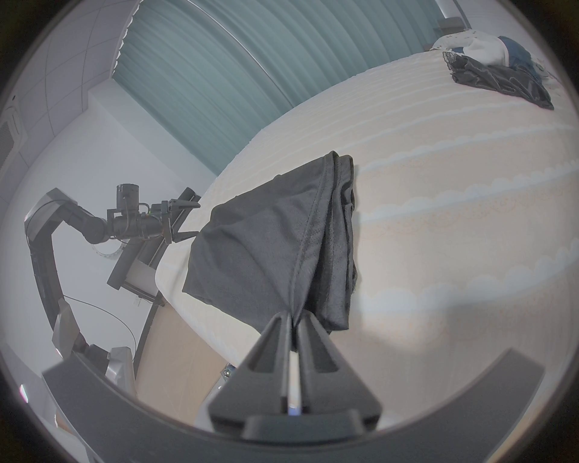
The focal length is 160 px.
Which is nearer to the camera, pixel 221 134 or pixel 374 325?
pixel 374 325

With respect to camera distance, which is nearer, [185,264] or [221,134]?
[185,264]

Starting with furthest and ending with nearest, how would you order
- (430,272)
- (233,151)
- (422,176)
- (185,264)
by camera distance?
(233,151)
(185,264)
(422,176)
(430,272)

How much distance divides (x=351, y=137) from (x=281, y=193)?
0.16 m

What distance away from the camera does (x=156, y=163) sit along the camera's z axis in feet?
5.38

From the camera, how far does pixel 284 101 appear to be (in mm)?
1252

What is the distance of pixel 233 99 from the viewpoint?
128.9cm

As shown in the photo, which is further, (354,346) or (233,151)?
(233,151)

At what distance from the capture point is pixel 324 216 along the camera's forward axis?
12.8cm

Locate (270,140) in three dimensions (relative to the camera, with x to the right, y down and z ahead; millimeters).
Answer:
(-81, -399, 622)

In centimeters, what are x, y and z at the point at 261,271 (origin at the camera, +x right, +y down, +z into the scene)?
(-2.7, 3.9, 15.1)

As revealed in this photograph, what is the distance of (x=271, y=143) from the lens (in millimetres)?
564

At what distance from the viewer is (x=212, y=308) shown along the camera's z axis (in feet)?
0.62

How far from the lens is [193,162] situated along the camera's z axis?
201.7 centimetres

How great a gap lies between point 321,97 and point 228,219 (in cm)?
92.1

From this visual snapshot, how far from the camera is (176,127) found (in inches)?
64.17

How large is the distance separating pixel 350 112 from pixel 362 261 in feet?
1.26

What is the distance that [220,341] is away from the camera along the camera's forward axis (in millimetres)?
154

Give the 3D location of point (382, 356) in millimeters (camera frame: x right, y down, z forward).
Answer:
(54, 72, 67)

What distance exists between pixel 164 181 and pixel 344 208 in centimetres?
252.4

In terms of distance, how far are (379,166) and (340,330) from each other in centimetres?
17.0

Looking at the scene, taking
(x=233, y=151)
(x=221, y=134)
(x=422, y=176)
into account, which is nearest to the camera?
(x=422, y=176)

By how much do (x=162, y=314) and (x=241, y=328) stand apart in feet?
9.26
